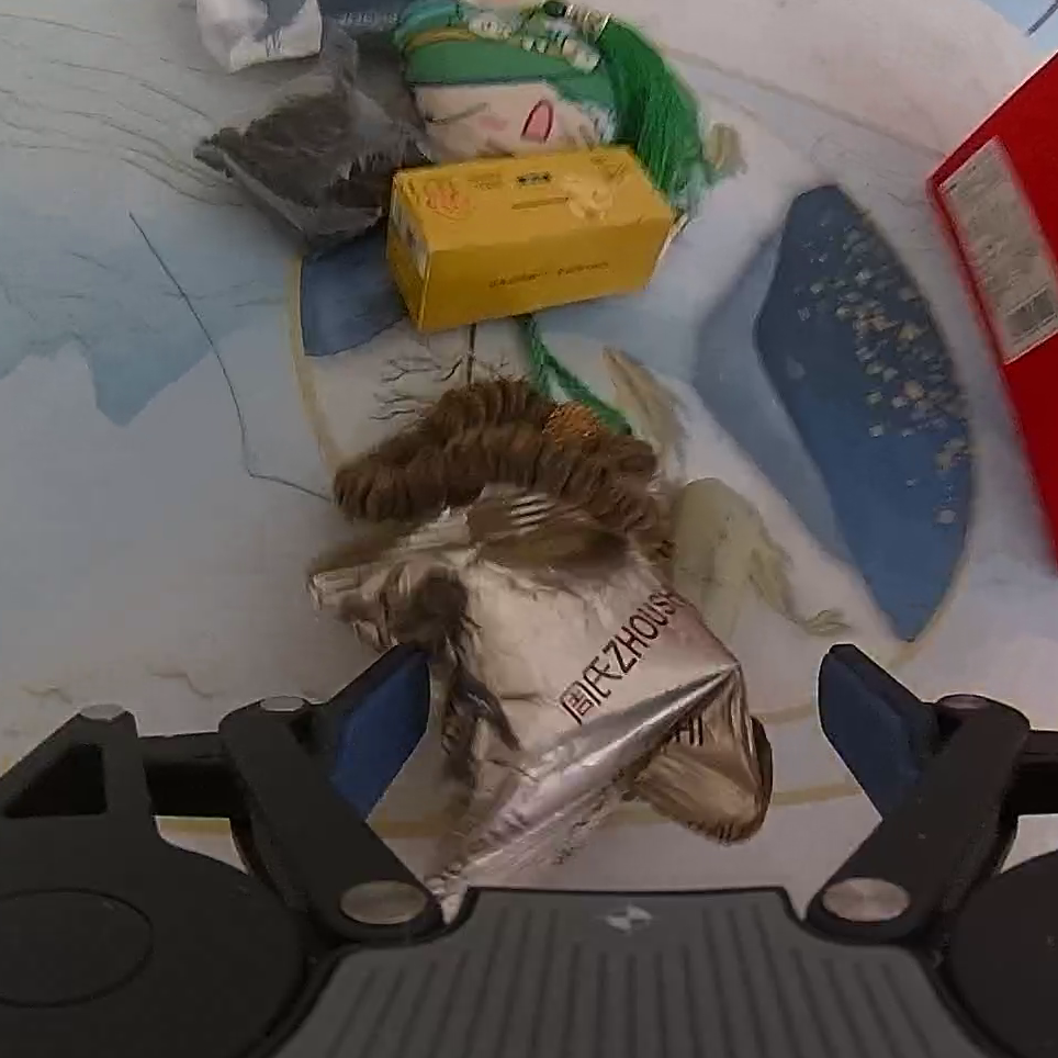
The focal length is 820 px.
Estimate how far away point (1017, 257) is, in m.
0.32
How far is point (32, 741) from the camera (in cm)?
13.4
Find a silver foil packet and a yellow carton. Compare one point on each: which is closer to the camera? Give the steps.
Silver foil packet: pixel (588, 690), depth ≈ 13.5 cm
Yellow carton: pixel (491, 235), depth ≈ 19.6 cm
Compare the depths: 13.5 < 19.6
Closer: silver foil packet
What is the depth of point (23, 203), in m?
0.18
